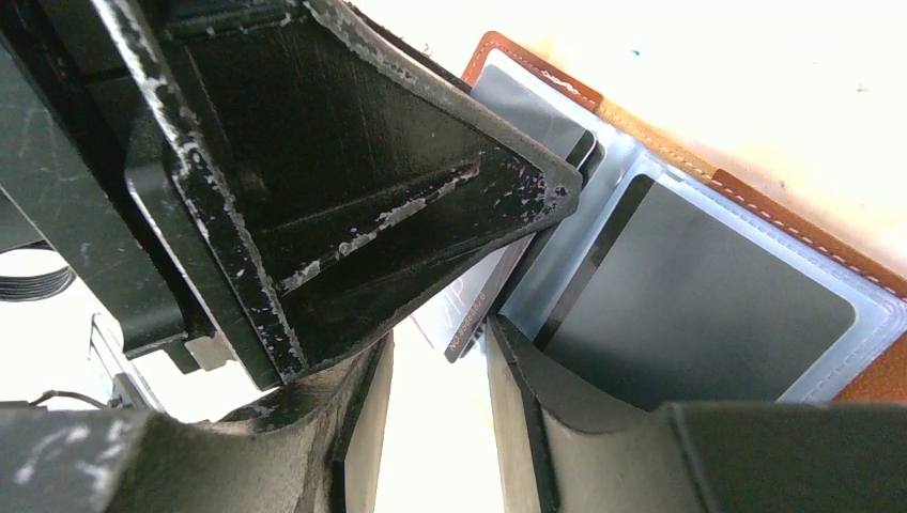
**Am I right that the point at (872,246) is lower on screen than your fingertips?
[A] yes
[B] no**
B

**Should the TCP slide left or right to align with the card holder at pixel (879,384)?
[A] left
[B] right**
B

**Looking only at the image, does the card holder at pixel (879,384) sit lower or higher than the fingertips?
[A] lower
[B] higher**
A

